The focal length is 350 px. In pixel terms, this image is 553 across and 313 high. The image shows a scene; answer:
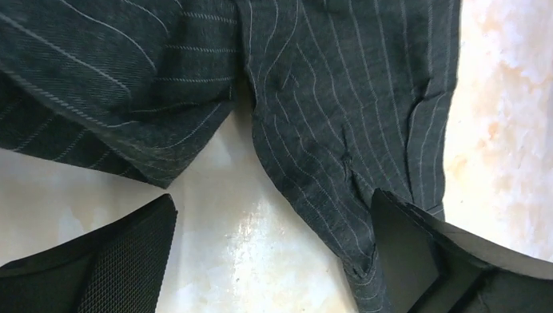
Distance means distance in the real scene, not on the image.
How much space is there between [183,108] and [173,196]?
2.03 inches

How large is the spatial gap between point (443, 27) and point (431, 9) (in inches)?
0.54

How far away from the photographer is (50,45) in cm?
7.3

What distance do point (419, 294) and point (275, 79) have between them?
0.11m

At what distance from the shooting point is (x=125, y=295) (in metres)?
0.10

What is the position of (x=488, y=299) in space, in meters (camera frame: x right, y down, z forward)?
(0.042, 0.028, 0.068)

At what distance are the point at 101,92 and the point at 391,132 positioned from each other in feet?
0.57

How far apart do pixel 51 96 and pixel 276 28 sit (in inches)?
3.34

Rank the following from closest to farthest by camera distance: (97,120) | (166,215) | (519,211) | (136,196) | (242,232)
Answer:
(97,120)
(166,215)
(136,196)
(242,232)
(519,211)

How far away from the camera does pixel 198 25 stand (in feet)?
0.40

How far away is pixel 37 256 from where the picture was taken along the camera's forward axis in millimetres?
77

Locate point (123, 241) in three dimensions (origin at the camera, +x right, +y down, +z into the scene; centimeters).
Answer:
(-4.2, 2.3, 9.3)

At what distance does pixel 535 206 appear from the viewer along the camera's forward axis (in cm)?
30.6

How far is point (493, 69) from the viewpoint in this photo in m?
0.26

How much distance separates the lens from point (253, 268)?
18.4 centimetres

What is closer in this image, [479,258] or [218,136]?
[479,258]

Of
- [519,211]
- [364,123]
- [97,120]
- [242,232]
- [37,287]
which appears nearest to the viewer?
[37,287]

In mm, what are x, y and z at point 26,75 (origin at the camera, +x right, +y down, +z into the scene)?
(-54, -17, 74)

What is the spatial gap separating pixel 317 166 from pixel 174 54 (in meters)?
0.09

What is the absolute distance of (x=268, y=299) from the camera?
191 mm

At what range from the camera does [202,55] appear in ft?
0.41

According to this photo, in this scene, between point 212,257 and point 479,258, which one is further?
point 212,257

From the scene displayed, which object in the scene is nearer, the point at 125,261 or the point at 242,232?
the point at 125,261
